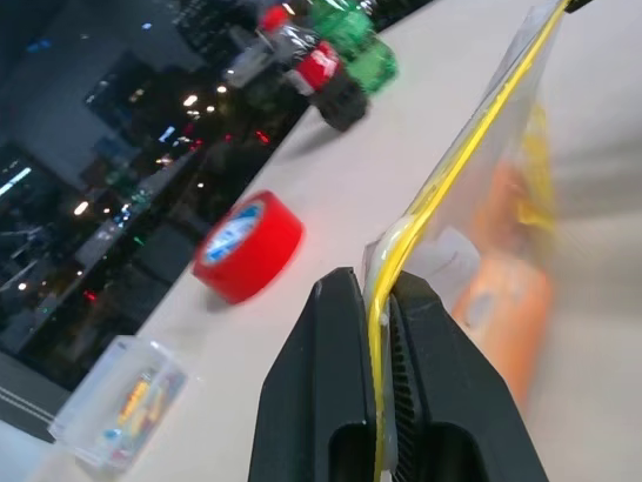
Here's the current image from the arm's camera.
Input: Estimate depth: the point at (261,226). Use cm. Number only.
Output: 40.7
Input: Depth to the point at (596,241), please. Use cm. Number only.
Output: 19.9
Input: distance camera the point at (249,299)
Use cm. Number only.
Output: 41.5
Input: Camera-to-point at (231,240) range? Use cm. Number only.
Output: 42.7
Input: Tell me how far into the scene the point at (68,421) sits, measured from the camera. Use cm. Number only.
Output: 42.4
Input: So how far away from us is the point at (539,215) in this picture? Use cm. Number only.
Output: 22.4
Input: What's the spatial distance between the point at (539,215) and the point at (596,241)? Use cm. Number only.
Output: 3.1
